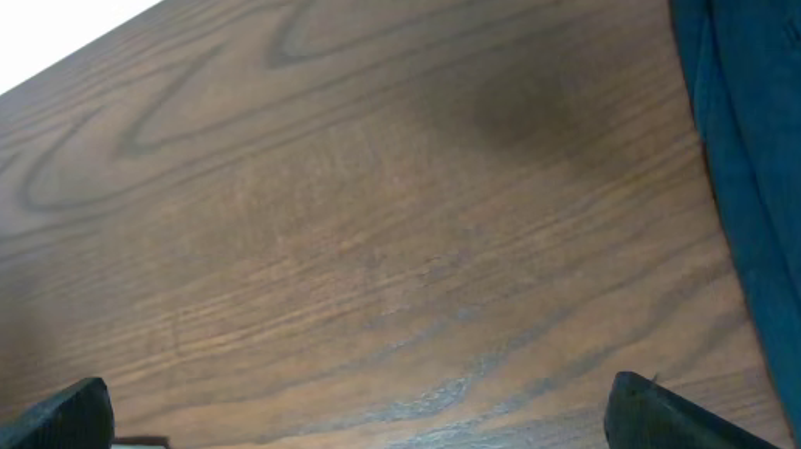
* **L/R offset from the gripper to the navy garment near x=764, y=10:** right 190 millimeters
* **the navy garment approach depth from the jaw tips:** 185 millimeters
